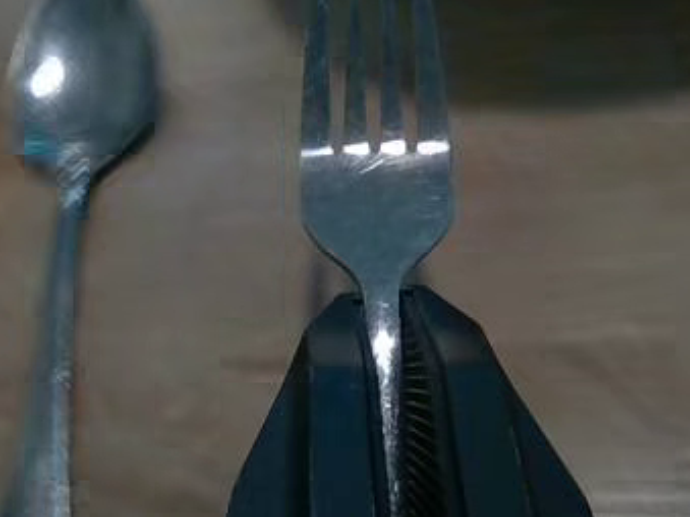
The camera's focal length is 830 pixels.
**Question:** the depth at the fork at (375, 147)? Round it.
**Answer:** 13 cm

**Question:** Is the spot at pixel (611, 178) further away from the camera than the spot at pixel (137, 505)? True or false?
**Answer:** True

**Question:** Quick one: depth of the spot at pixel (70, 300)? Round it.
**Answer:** 15 cm

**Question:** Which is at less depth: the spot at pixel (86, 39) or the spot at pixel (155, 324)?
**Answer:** The spot at pixel (155, 324)

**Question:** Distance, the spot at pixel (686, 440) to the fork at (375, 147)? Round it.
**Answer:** 6 cm

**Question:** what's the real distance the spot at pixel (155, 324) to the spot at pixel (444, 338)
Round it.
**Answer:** 7 cm

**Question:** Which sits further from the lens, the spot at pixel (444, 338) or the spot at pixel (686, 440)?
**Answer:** The spot at pixel (686, 440)

